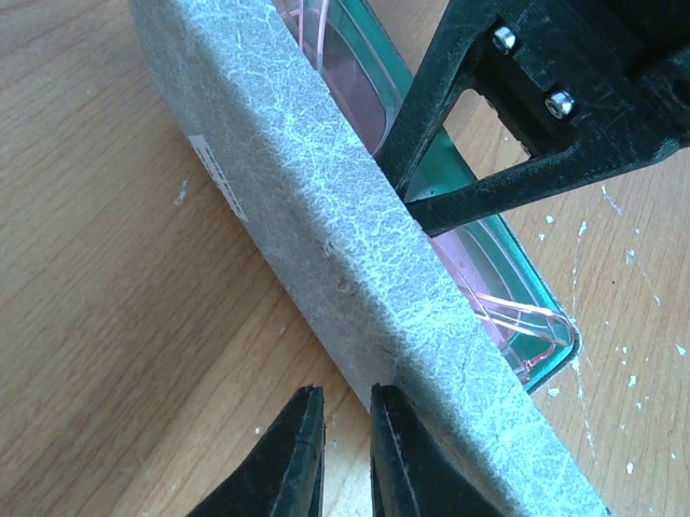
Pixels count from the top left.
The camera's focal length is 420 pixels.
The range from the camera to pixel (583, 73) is 9.5 cm.
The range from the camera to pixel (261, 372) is 13.9 cm.
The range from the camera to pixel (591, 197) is 23.2 cm.
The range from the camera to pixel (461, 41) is 10.5 cm.
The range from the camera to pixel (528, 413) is 9.0 cm.
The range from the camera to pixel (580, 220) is 22.3 cm.
